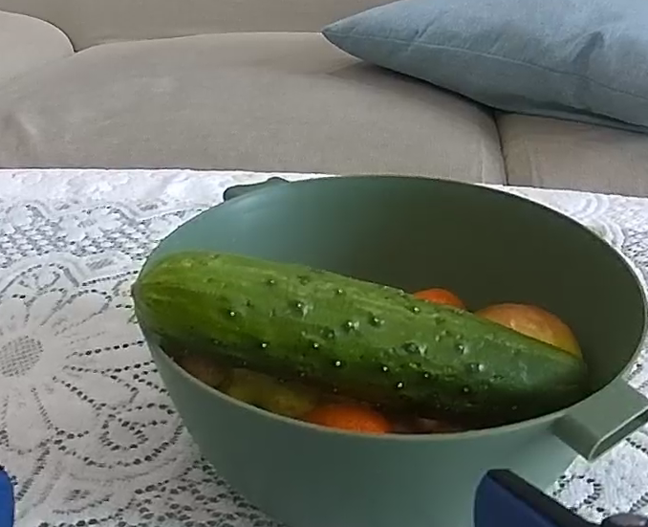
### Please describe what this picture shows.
A green container holding a large cucumber and other round produce stands on a lace-covered table in front of a beige sofa with a blue pillow.

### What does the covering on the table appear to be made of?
White lace fabric

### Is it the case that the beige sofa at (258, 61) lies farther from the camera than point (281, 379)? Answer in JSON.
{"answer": true}

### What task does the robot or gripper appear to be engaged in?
Handling produce in a bowl

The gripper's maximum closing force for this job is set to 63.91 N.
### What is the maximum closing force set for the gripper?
The maximum closing force is set to 63.91 N.

